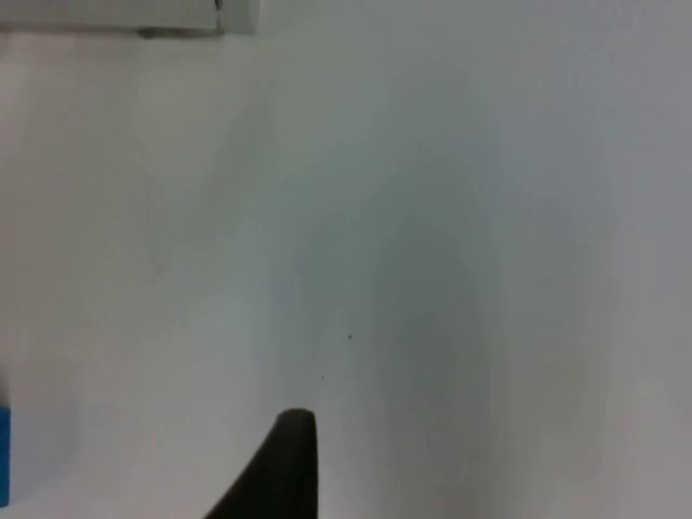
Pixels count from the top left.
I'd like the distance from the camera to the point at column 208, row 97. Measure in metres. 0.402m
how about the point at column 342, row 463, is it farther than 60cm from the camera no
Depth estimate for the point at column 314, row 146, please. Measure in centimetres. 39.3cm
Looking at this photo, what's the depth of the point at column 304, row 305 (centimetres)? 36.8cm
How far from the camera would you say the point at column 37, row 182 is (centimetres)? 38.8cm
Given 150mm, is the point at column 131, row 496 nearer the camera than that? no
